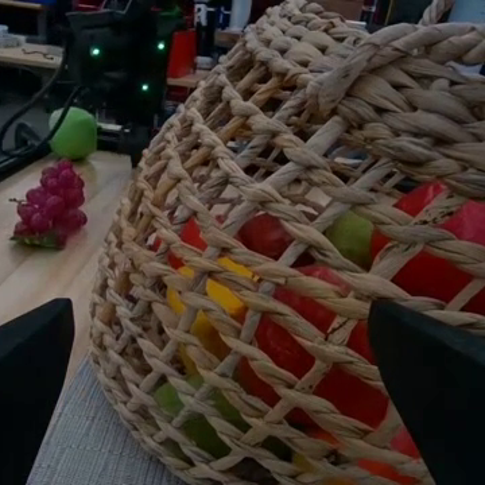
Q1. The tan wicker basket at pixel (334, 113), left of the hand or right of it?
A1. right

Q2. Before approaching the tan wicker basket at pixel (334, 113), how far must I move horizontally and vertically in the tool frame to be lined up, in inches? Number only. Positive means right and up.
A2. [1.5, 1.9]

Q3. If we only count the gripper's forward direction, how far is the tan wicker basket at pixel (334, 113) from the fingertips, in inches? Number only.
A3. 2.2

